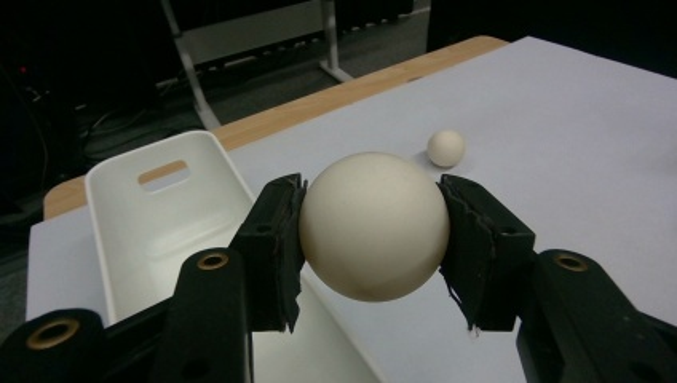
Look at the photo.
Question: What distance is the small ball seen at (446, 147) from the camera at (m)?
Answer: Maybe 0.359m.

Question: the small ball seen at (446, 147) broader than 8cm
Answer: no

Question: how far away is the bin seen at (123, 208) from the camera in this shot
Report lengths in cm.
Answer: The bin seen at (123, 208) sits about 28.8cm away.

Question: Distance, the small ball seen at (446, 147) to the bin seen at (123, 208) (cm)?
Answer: Around 30.7cm.

